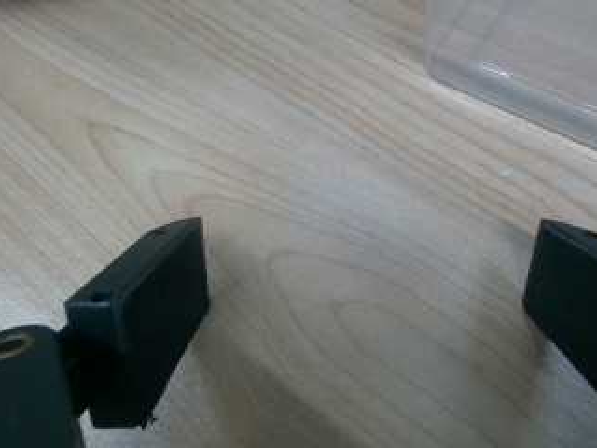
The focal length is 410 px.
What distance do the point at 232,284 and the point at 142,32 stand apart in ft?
0.363

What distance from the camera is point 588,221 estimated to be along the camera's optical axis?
0.112 meters

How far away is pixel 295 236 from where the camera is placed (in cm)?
11.8

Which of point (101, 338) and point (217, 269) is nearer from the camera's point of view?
point (101, 338)

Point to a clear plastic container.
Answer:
(584, 75)

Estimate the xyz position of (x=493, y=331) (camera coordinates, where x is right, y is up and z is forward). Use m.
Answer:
(0.051, -0.028, 0.102)

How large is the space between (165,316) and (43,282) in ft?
0.206

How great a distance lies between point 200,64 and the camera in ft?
0.493

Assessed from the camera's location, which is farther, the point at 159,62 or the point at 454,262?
the point at 159,62

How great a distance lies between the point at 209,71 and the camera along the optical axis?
148 millimetres

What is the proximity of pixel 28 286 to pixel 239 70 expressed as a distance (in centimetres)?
9.5

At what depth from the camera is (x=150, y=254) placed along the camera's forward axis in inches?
2.93

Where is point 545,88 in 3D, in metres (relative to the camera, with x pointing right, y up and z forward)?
(0.084, 0.046, 0.131)

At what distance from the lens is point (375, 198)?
12.1 centimetres

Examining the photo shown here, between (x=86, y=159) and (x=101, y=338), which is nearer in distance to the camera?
(x=101, y=338)

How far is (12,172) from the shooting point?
0.440ft

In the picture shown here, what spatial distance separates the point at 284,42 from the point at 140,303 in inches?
4.67

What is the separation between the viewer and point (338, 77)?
0.143m
